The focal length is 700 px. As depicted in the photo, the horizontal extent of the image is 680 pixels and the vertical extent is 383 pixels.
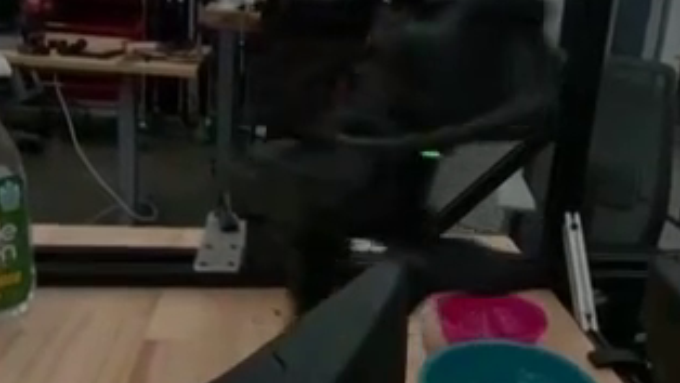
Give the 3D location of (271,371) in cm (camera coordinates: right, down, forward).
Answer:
(-0.6, 1.7, 7.1)

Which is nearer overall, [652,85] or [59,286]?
[59,286]

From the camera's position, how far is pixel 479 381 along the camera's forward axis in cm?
60.8

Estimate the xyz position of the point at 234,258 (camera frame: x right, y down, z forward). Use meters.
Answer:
(-0.121, 0.080, 0.885)

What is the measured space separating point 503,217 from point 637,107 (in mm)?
641

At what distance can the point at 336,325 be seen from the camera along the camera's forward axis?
3.26 inches

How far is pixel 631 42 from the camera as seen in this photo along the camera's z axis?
509.2 cm

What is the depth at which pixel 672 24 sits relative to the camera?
5046 millimetres

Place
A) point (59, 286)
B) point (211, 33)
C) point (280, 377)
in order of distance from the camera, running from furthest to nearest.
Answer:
point (211, 33) → point (59, 286) → point (280, 377)

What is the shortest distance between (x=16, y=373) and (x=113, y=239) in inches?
11.33

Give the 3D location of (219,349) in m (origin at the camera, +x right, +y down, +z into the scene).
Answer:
(-0.114, 0.155, 0.728)

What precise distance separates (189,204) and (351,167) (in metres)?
3.357

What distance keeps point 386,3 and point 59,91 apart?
12.810 ft

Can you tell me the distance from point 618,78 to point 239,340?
5.427 ft

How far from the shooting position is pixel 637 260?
0.923 m

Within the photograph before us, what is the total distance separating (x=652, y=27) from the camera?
506.5 cm

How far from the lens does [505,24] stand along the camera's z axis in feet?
0.982

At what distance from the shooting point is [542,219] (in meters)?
0.879

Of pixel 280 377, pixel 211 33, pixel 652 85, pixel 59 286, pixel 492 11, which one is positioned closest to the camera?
pixel 280 377

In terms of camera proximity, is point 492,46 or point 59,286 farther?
point 59,286

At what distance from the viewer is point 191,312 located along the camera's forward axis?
0.800 metres

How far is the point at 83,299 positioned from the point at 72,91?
3.375 m

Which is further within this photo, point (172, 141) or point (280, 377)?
point (172, 141)
